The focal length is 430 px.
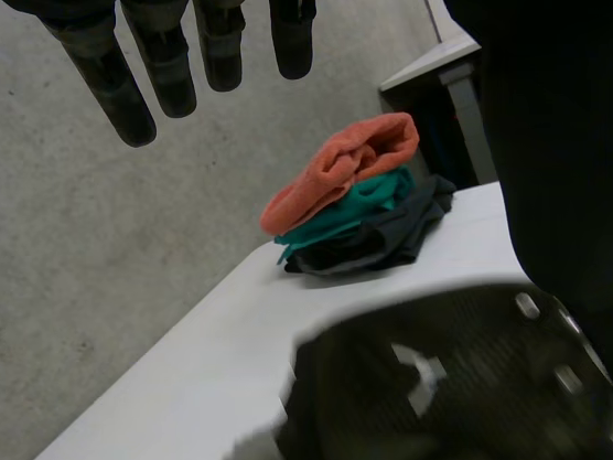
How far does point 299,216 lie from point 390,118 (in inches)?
7.65

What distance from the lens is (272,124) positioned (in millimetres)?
1122

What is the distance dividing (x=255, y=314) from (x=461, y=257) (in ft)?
1.006

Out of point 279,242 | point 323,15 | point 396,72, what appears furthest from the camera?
point 396,72

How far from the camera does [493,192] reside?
0.655 meters

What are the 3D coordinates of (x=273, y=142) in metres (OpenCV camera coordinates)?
(-0.083, -0.222, 1.111)

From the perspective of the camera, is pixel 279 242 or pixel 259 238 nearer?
pixel 279 242

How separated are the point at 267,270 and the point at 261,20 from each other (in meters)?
0.735

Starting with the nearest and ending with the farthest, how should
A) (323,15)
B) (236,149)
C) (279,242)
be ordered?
(279,242) → (236,149) → (323,15)

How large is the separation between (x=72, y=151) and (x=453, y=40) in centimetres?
190.5

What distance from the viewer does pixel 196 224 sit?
0.863m

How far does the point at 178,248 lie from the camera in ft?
2.683

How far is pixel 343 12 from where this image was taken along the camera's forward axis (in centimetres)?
157.2

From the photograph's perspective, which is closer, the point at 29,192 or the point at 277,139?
the point at 29,192

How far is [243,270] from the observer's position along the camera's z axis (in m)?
0.876

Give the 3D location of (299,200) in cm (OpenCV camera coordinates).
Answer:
(-1.0, -4.1, 60.6)

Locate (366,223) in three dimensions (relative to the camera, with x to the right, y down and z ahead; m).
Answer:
(0.076, -0.008, 0.552)

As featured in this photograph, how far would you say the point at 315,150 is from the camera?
125.8cm

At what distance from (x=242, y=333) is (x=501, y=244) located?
36.2 centimetres

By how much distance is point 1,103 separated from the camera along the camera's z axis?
0.626 metres

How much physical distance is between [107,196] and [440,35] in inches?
83.09

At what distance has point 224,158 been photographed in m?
0.962

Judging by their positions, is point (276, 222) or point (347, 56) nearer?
point (276, 222)
